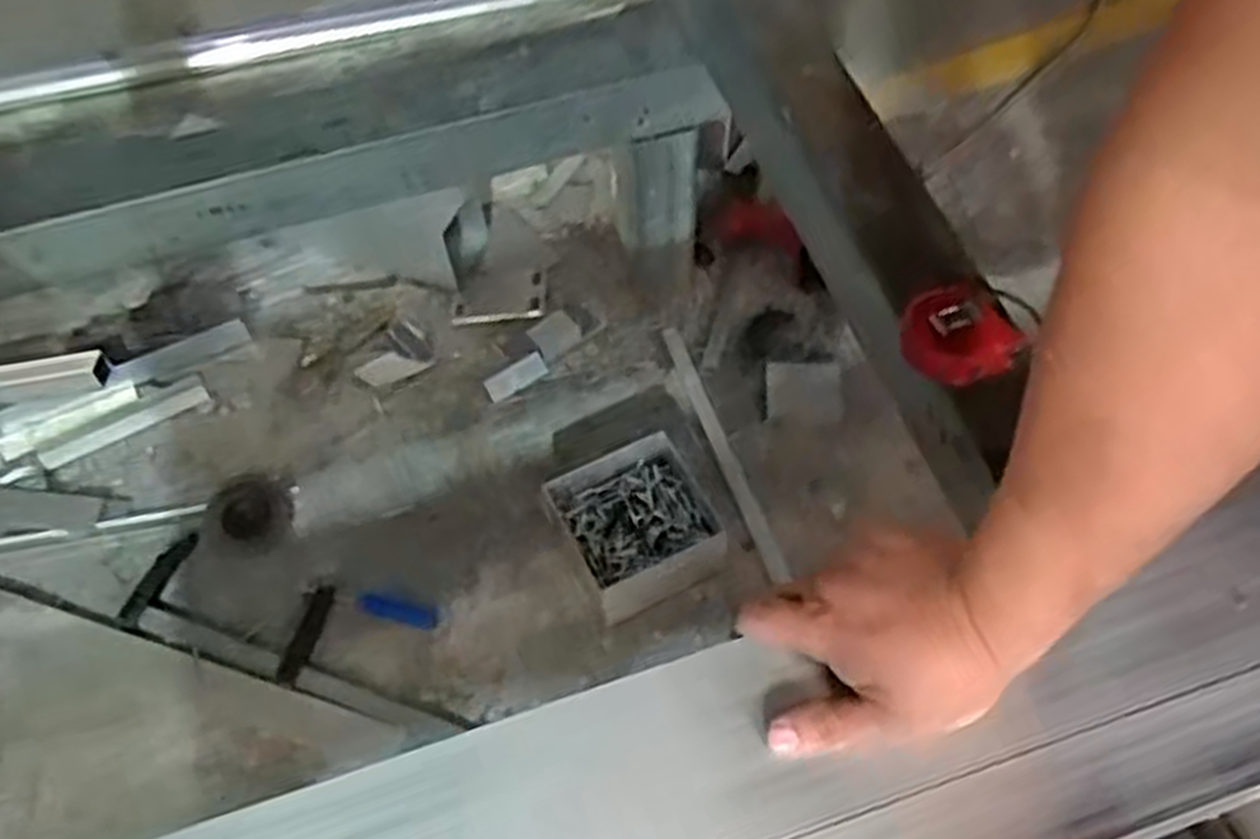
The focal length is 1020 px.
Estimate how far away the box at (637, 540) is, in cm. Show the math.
Edges: (602, 456), (671, 598)
Physical size: about 17.7 cm
Apparent size = sqrt((671 - 602)^2 + (598 - 456)^2) = 158 px
Distance from the camera = focal length * physical size / apparent size = 1020 * 17.7 / 158 = 114.3 cm
